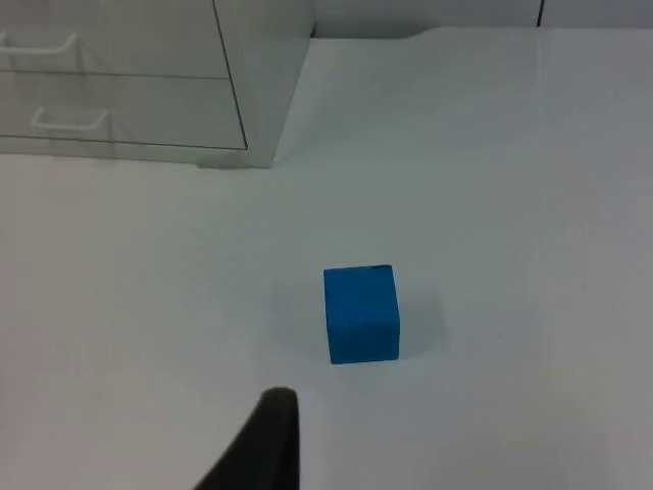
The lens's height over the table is 15 inches.
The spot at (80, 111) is 2 inches above the table.
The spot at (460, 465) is 0 inches above the table.
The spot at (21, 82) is 3 inches above the table.
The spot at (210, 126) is 2 inches above the table.
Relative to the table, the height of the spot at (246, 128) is 2 inches.
